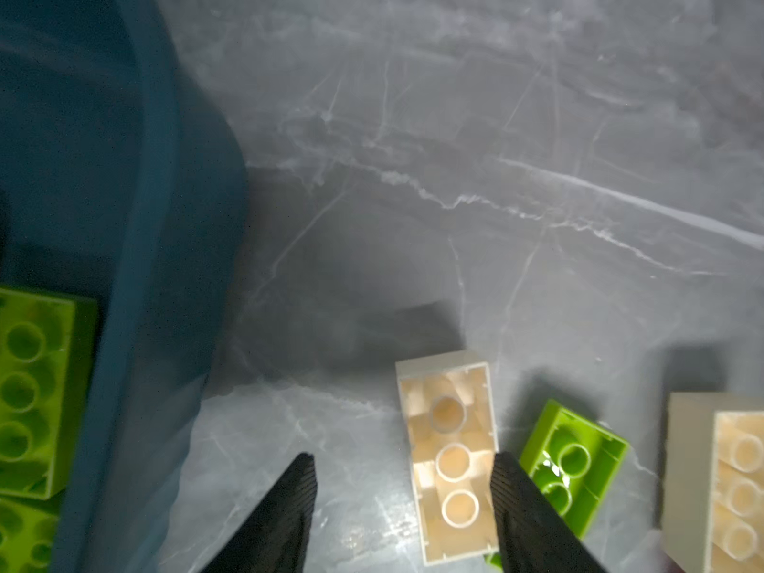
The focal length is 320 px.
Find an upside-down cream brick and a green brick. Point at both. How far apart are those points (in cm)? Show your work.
Upside-down cream brick: at (449, 460), depth ≈ 11.2 cm
Green brick: at (571, 460), depth ≈ 12.8 cm
Difference in the image plane ≈ 5.2 cm
Depth difference = 12.8 − 11.2 = 1.6 cm
Total distance = √(difference in the image plane² + depth difference²) = √(5.2² + 1.6²) = 5.4 cm
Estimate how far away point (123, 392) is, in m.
0.062
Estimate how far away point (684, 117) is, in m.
0.132
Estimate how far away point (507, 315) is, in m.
0.132
